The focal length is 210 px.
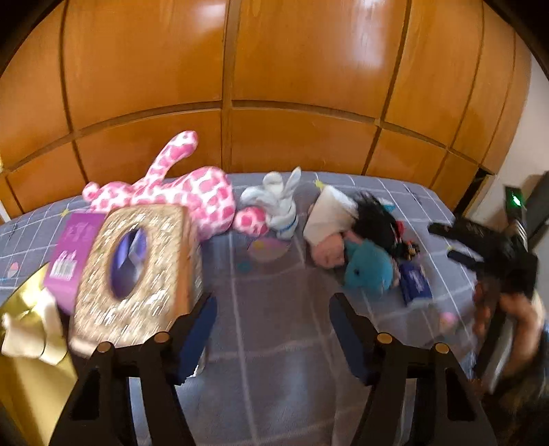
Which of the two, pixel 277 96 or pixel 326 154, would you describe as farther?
pixel 326 154

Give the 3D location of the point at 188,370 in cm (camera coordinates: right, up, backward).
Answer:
(-3.2, -5.0, -6.5)

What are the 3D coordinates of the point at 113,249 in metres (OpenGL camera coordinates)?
(-0.149, -0.009, -0.157)

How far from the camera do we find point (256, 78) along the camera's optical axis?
1.071 feet

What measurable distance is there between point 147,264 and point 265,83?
1.281 feet

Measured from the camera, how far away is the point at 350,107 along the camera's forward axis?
40.3 cm

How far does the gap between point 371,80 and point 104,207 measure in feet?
1.904

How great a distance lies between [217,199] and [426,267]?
400mm

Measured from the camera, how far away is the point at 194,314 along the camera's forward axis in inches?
3.57

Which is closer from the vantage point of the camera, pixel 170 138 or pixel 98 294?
pixel 98 294

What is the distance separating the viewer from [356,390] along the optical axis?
186mm

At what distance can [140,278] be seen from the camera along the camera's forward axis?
0.146 metres

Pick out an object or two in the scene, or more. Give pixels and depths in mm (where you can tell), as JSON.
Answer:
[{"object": "teal plush toy", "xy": [369, 270], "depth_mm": 253}, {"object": "purple carton", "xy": [73, 254]}, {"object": "pale grey plush rabbit", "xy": [278, 202], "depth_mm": 295}, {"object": "gold gift bag", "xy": [24, 308]}, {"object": "gold patterned tissue box", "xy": [137, 274], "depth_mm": 149}, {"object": "pink spotted plush giraffe", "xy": [192, 195], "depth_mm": 230}]

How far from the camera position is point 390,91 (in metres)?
0.370

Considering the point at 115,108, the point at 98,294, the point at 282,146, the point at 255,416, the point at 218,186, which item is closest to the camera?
the point at 98,294

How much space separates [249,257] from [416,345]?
0.289m

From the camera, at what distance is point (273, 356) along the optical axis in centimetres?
21.2

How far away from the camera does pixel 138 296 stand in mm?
135
